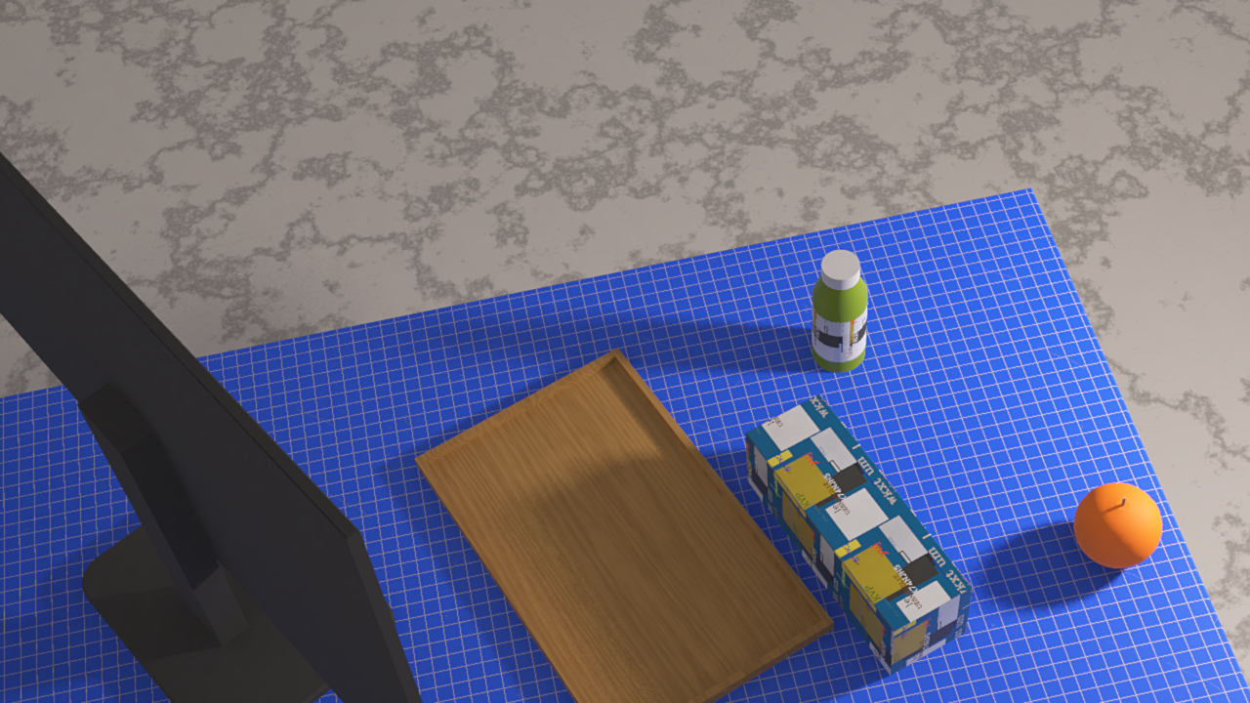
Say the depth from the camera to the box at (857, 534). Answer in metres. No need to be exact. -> 1.4 metres.
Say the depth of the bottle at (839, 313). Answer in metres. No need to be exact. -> 1.5 metres.
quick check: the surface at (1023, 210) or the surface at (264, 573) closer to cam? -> The surface at (264, 573).
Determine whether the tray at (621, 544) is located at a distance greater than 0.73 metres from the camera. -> Yes.
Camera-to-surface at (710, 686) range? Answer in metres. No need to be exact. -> 1.4 metres.
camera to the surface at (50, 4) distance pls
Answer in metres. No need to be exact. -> 2.9 metres.
